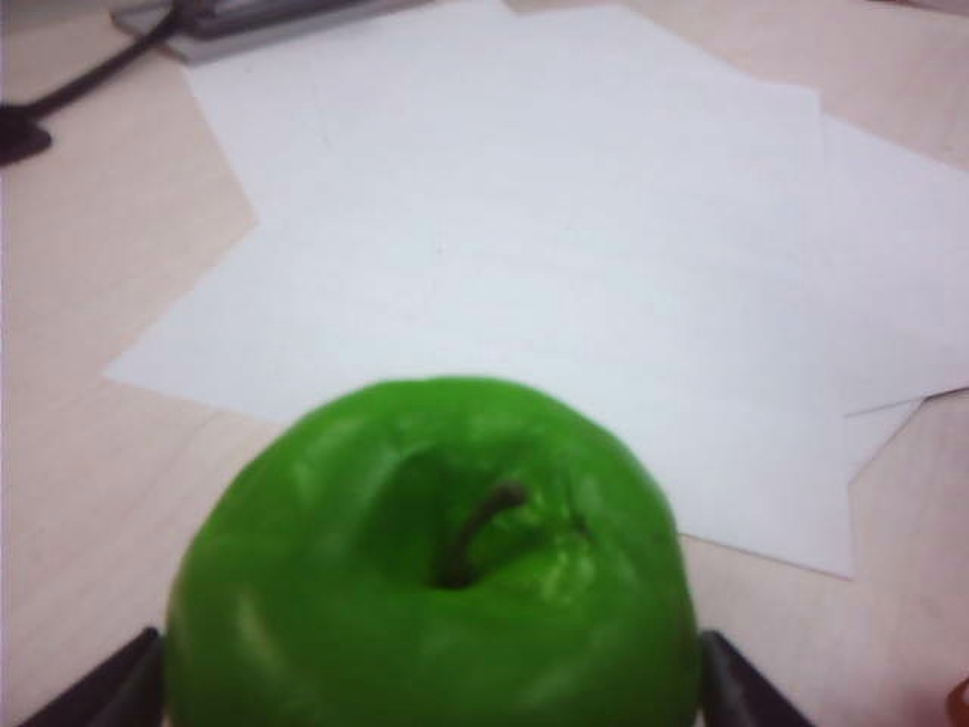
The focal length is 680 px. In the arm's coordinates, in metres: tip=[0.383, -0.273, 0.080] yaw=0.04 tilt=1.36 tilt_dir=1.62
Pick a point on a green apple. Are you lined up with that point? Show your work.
Green apple: at (433, 568)
Where the gripper would land if lowered vertically: (430, 640)
Error right in the image: about 0.000 m
Error up in the image: about 0.007 m
Image right, in the arm's axes = (cos(yaw), sin(yaw)) = (cos(0.04), sin(0.04)) = (0.999, 0.040)
Image up, in the arm's axes = (-sin(yaw), cos(yaw)) = (-0.040, 0.999)
Move = error right * image right + error up * image up = 0.000 * (0.999, 0.040) + 0.007 * (-0.040, 0.999) = (0.000, 0.007) m
Goal = tip + move = (0.383, -0.273) + (0.000, 0.007) = (0.383, -0.266) m
Distance to move = sqrt(0.000^2 + 0.007^2) = 0.007 m
Lined up (within 0.02 m)? 0.007 < 0.02, so yes
